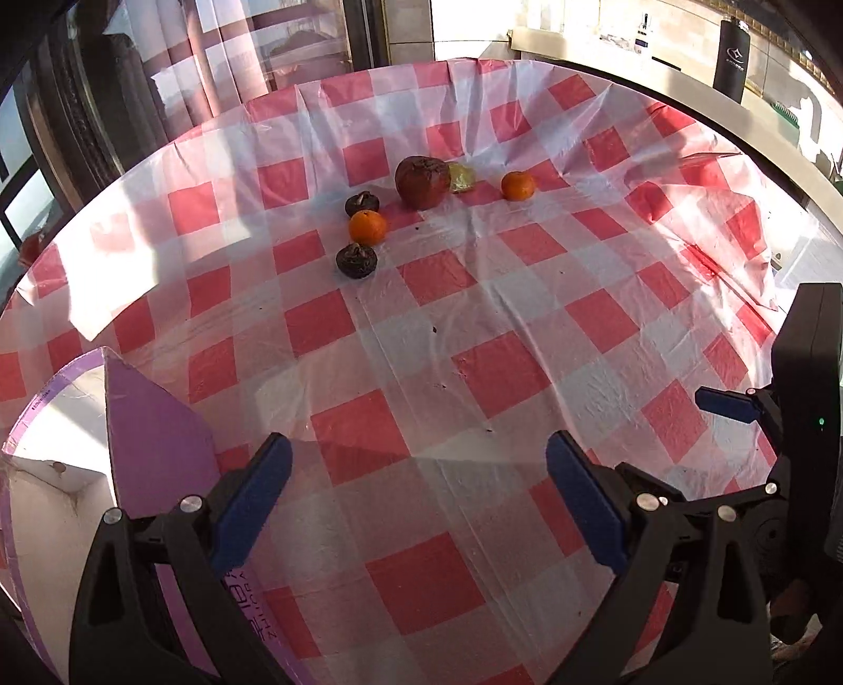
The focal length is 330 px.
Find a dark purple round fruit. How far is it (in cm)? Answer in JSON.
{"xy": [355, 260], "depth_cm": 28.5}
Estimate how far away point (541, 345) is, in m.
0.246
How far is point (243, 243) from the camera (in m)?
0.335
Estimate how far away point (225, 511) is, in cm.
6.6
